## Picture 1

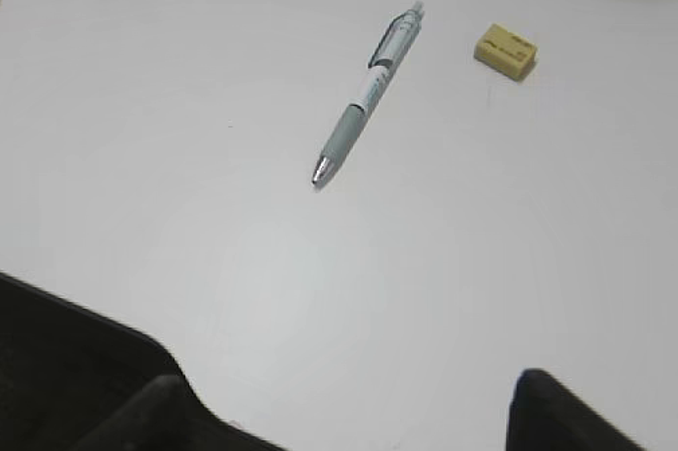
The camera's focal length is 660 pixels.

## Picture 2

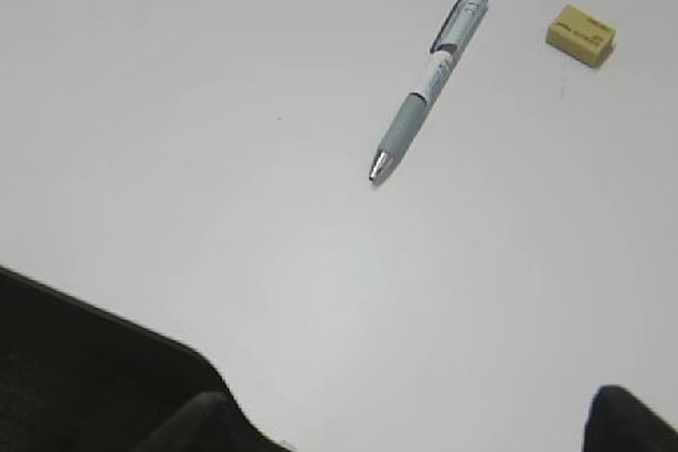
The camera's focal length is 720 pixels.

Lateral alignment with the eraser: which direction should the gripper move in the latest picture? Right
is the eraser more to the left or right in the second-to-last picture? Right
